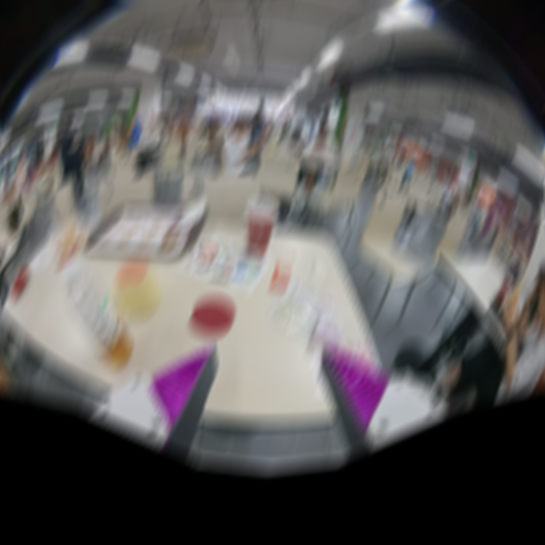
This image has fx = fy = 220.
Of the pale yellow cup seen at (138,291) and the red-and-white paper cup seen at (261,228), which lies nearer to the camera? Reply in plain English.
Closer: the pale yellow cup
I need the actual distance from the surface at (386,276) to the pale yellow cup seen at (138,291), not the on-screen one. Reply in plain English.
I'd say 217.5 cm.
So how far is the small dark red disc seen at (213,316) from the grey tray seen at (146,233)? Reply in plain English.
The distance is about 41.2 cm.
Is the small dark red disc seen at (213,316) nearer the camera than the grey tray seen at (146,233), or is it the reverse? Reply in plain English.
The small dark red disc sits closer.
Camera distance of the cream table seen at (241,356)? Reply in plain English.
Roughly 37.1 cm.
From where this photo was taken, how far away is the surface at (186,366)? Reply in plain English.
Estimated at 11.7 cm.
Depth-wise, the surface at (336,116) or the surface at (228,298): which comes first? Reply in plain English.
The surface at (228,298) is in front.
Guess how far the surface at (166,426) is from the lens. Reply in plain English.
It's roughly 6.1 cm from the lens.
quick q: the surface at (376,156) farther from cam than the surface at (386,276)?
yes
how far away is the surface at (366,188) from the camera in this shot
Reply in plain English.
505.6 cm.
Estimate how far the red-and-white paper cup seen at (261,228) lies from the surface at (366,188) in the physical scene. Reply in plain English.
The distance is about 552.4 cm.
